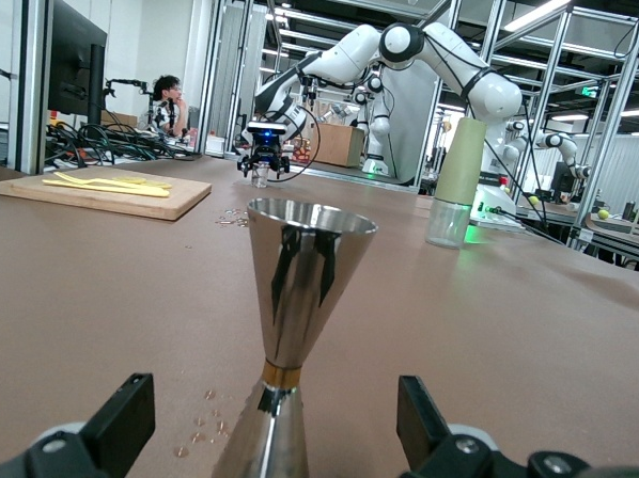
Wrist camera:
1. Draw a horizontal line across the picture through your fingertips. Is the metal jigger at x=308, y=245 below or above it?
above
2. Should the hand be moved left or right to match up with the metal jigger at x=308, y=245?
right
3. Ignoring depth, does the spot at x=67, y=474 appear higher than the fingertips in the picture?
no
